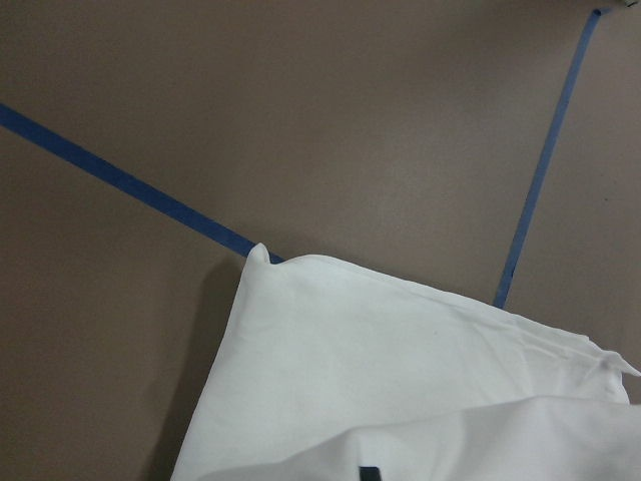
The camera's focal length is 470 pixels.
Input: How far away does the point at (416, 53) sit from the point where this was shot? I need it in meters. A rough figure will do. Reply in plain English.
Output: 0.34m, roughly.
Input: How far away does the point at (249, 274) sit from the point where this was shot? I need it in meters. A rough figure will do. Reply in plain English.
Output: 0.26m, roughly.
Input: How far away does the point at (109, 127) sit from the point where this was shot? I need it in meters. A rough figure will do. Reply in plain English.
Output: 0.25m, roughly.
Input: How far away does the point at (378, 41) sit from the point where this was shot? I need it in meters. A rough figure will do. Reply in plain English.
Output: 0.33m, roughly.
Input: How far away does the point at (269, 246) sit from the point where this was shot? I need it in meters. A rough figure will do. Reply in plain English.
Output: 0.28m, roughly.
Input: How far away does the point at (55, 118) sit from the point where this was shot? I need it in meters. A rough figure will do. Reply in plain English.
Output: 0.25m, roughly.
Input: Quick check: how far is the point at (269, 246) from the point at (249, 274)? I need it in meters. A rough figure will do. Reply in plain English.
Output: Estimated: 0.03m.
Input: Find the depth of the point at (175, 289). I need it in meters. A rough figure will do. Reply in plain English.
Output: Estimated at 0.26m.
